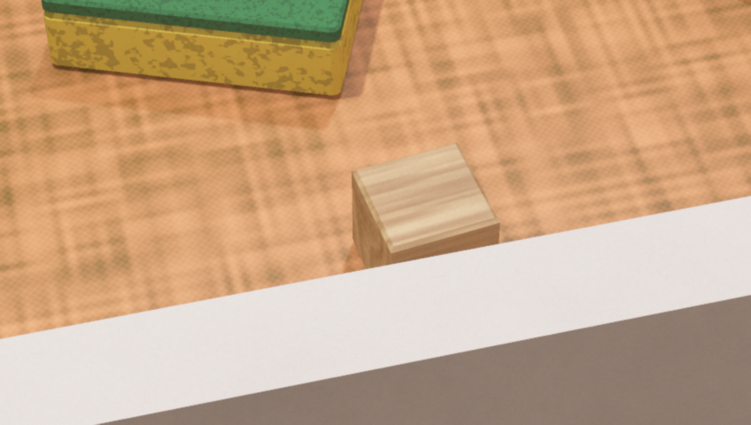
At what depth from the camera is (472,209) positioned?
564 millimetres

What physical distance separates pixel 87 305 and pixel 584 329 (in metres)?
0.261

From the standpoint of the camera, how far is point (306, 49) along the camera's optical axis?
618 millimetres

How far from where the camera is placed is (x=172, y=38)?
62.3cm

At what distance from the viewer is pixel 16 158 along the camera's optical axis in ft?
2.027

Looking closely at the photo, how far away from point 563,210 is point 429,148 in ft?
0.144

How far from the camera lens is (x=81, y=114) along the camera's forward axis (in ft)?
2.063

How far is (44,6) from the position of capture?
0.622 m

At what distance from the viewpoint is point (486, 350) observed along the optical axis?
13.53 inches

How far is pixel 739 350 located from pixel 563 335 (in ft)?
0.113

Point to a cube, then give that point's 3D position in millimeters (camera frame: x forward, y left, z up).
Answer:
(420,208), at (565, -12, 1)

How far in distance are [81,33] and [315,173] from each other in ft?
0.265

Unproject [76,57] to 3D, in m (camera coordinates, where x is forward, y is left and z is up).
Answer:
(0.636, 0.088, 0.045)

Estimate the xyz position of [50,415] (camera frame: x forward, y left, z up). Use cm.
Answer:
(33.4, 5.0, -3.1)

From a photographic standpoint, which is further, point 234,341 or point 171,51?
point 171,51

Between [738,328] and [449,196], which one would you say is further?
[449,196]

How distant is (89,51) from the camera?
63.3 cm

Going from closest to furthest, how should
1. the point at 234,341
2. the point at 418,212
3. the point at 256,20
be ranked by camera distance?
the point at 234,341
the point at 418,212
the point at 256,20
